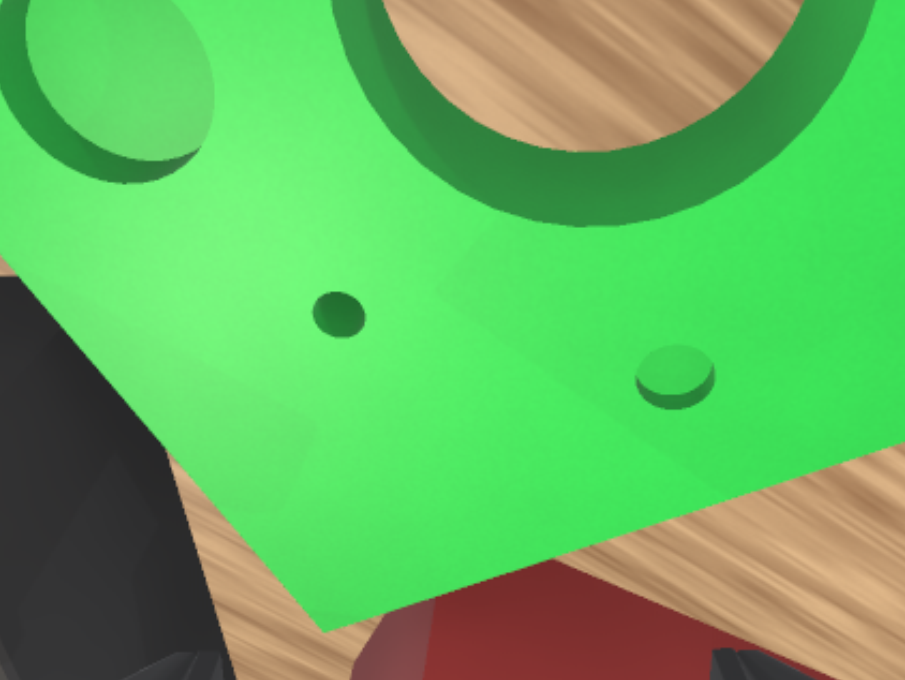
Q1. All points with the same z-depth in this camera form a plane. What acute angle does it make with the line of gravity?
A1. approx. 58°

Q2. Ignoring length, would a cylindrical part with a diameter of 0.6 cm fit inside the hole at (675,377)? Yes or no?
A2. yes

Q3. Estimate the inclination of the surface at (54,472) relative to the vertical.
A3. approx. 0°

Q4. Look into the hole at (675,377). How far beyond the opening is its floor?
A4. approx. 0.3 cm

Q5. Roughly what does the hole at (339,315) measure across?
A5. approx. 0.7 cm

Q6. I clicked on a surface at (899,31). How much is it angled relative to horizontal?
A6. approx. 0°

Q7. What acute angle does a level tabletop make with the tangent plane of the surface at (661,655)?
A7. approx. 90°

